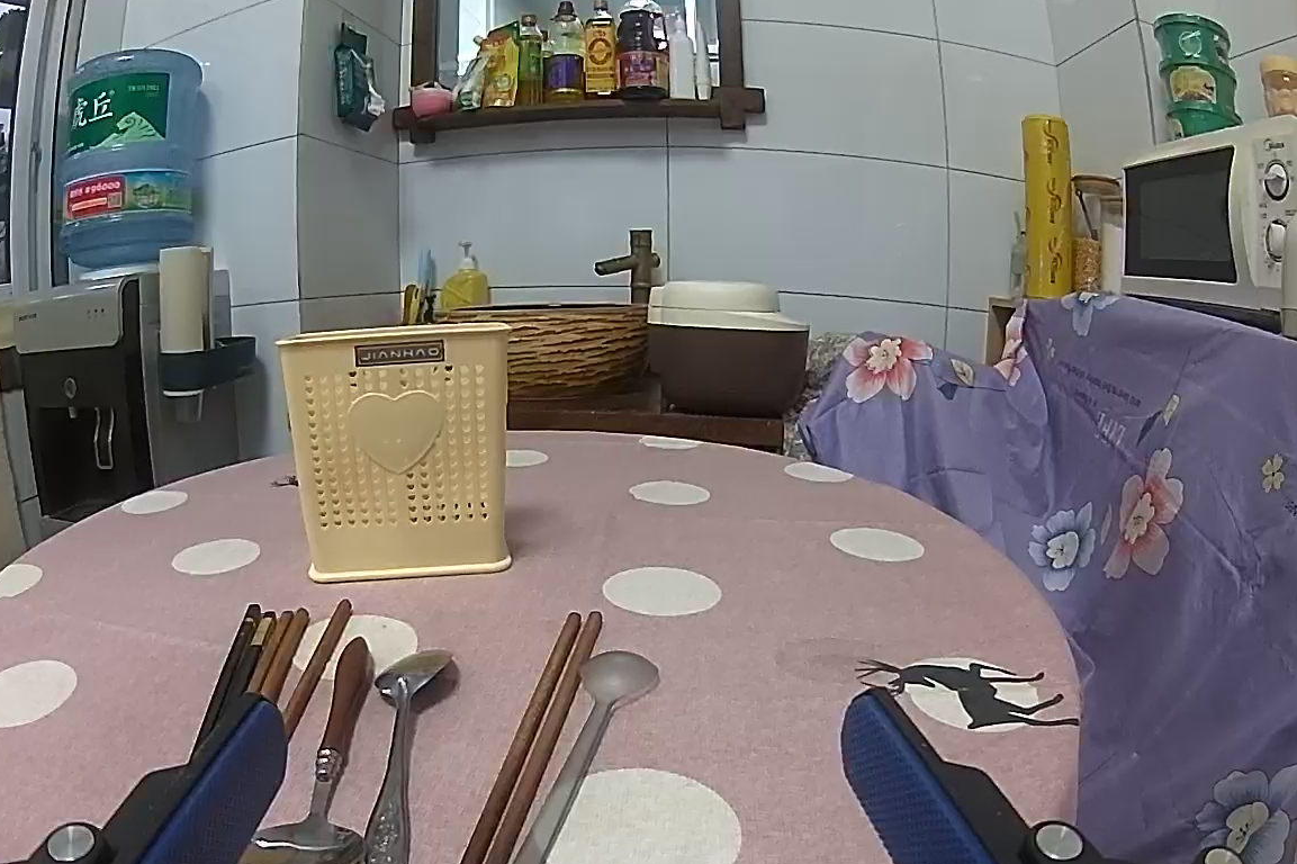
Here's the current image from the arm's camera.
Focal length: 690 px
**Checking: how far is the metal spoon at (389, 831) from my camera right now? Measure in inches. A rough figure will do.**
about 9 inches

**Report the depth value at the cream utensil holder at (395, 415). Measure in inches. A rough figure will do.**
about 16 inches

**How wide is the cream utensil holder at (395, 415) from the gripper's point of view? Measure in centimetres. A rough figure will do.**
about 13 centimetres

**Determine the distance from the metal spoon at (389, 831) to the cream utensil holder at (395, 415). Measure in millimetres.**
about 253 millimetres

